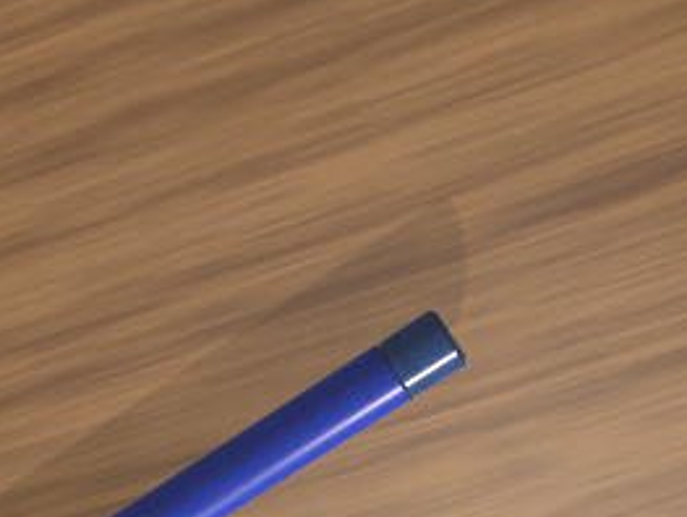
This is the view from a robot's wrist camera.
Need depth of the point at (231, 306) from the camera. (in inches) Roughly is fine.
10
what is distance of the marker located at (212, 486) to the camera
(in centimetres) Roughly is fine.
24
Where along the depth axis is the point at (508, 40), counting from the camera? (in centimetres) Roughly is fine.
23
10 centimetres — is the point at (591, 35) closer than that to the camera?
No
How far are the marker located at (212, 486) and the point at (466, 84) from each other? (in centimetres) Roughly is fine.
10
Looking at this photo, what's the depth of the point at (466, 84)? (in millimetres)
236
